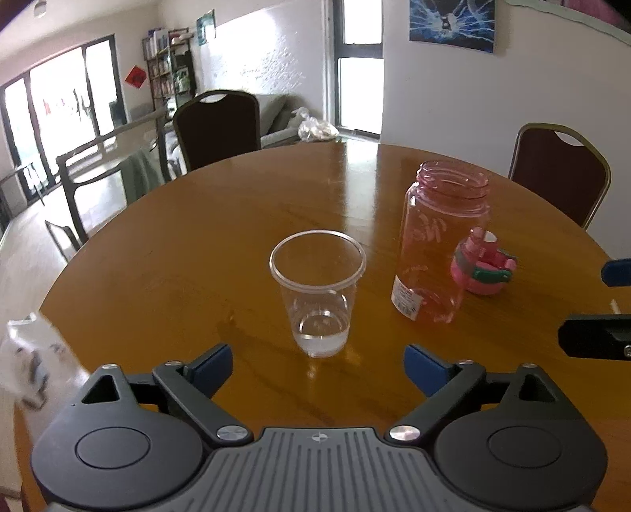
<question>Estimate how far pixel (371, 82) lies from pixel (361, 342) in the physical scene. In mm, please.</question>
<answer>Straight line: 2058 mm.</answer>
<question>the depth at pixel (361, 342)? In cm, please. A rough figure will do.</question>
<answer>It's about 27 cm away.</answer>
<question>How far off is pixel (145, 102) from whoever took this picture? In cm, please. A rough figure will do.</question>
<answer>Maybe 429 cm.</answer>
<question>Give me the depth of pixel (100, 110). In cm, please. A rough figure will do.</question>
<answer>It's about 369 cm away.</answer>
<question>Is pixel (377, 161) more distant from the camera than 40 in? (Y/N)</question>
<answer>N</answer>
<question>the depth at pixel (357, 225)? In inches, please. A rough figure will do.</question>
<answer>Estimated at 17 in.</answer>
